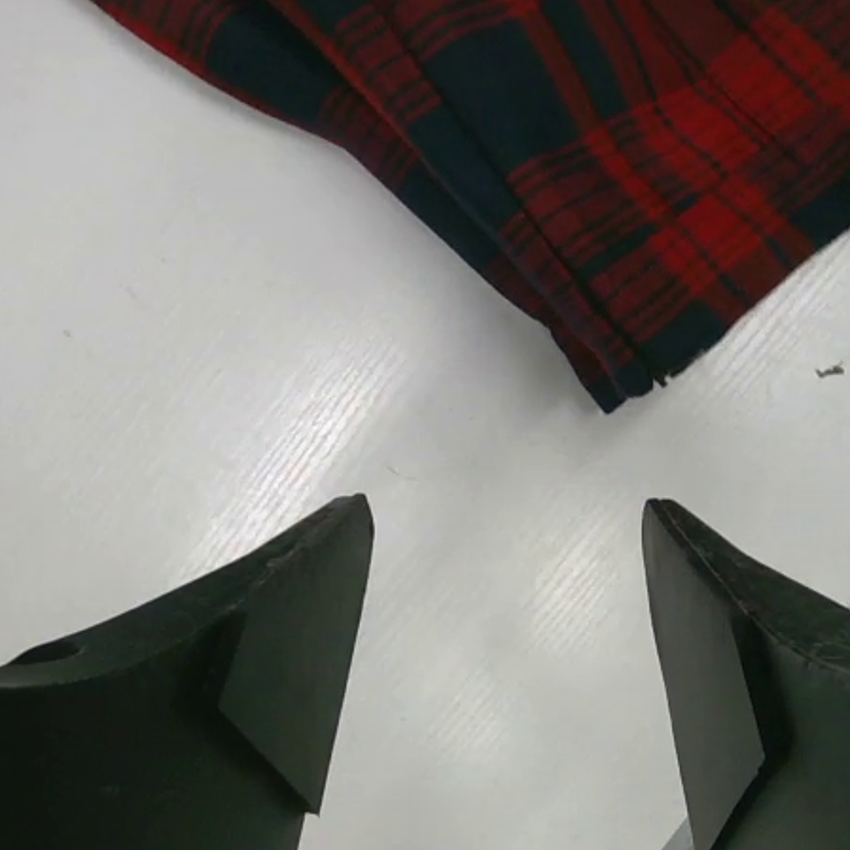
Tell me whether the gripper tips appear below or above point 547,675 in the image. Above
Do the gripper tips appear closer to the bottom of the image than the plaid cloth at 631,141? Yes
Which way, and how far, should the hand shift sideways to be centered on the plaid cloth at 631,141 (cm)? Right 4.2 cm
